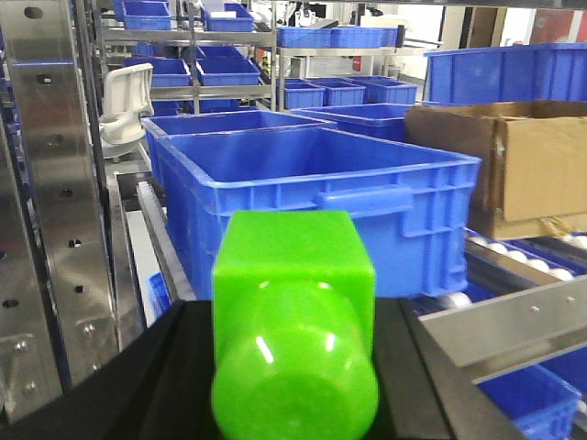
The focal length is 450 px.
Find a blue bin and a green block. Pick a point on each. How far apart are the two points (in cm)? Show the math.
Blue bin: at (404, 230), depth: about 54.1 cm
Green block: at (293, 276), depth: about 9.0 cm
Gap across the image: about 14.5 cm
Depth gap = 54.1 - 9.0 = 45.1 cm
Straight-line distance = sqrt(gap across the image^2 + depth gap^2) = sqrt(14.5^2 + 45.1^2) = 47.4 cm
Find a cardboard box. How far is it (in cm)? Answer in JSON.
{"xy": [541, 156], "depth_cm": 63.2}
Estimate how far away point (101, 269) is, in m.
0.42
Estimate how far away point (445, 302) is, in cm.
60.9
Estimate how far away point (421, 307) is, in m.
0.60
